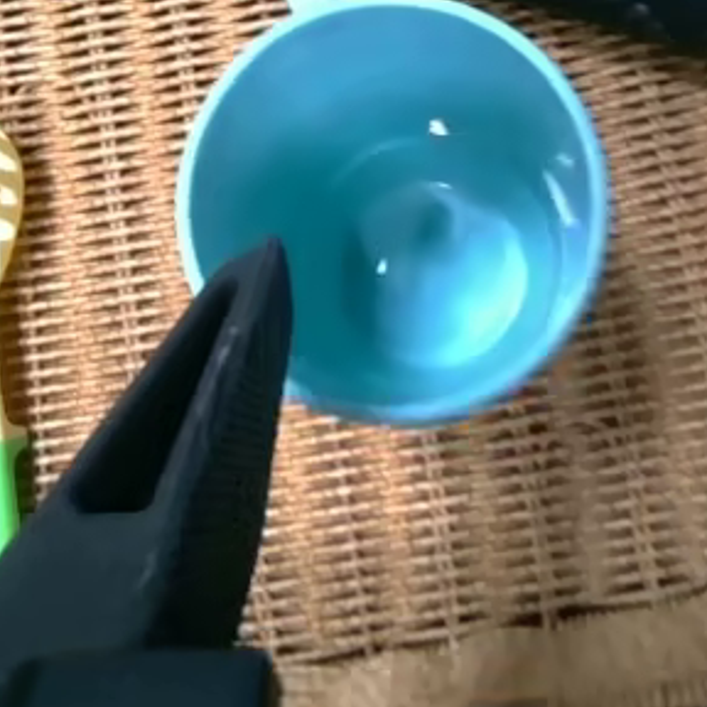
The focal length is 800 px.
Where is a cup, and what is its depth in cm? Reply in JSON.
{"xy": [396, 214], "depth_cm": 23.6}
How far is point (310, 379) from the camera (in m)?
0.150
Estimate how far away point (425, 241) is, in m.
0.235
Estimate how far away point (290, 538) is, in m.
0.230
